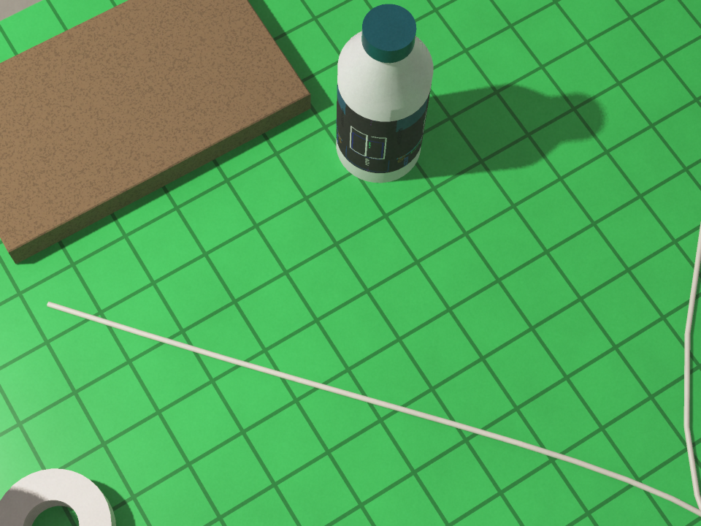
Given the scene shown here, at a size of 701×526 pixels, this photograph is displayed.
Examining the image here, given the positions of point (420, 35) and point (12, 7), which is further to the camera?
point (12, 7)

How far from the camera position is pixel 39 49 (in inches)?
32.53

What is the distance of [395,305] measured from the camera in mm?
791

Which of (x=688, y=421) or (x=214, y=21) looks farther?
(x=214, y=21)

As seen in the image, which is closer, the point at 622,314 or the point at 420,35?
the point at 622,314

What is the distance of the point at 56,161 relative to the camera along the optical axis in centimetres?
79.8

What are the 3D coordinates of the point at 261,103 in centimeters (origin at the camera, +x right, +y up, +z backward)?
(-5.7, 10.3, -81.5)

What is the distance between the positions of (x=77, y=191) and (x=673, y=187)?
38.4cm

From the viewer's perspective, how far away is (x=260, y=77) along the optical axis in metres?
0.822

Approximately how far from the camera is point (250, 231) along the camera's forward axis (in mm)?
806

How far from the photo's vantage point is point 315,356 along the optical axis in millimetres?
778

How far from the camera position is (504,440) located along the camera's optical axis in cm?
75.8

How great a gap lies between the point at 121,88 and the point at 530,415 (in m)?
0.334

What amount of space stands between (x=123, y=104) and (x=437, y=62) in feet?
0.695

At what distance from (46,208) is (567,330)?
334mm

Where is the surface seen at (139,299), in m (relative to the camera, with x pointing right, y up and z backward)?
(-0.132, -0.023, -0.789)

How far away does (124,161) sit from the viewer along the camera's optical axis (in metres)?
0.799
